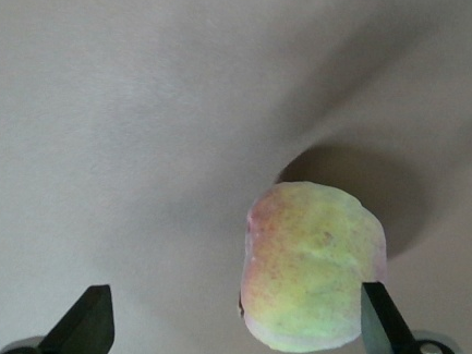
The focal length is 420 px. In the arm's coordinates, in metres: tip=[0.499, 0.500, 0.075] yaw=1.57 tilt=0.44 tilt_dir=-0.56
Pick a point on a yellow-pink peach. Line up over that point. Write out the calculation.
Yellow-pink peach: pixel (312, 281)
Where the gripper would land: (249, 260)
Gap right in the image ≈ 0.027 m
Gap up in the image ≈ 0.000 m
Image right, in the arm's axes = (cos(yaw), sin(yaw)) = (cos(1.57), sin(1.57)) = (0.001, 1.000)
Image up, in the arm's axes = (-sin(yaw), cos(yaw)) = (-1.000, 0.001)
Move = gap right * image right + gap up * image up = 0.027 * (0.001, 1.000) + 0.000 * (-1.000, 0.001) = (0.000, 0.027) m
Target = tip + move = (0.499, 0.500) + (0.000, 0.027) = (0.499, 0.527) m
Length of the move = sqrt(0.000^2 + 0.027^2) = 0.027 m
Lined up before moving (within 0.02 m)? 0.027 >= 0.02, so no
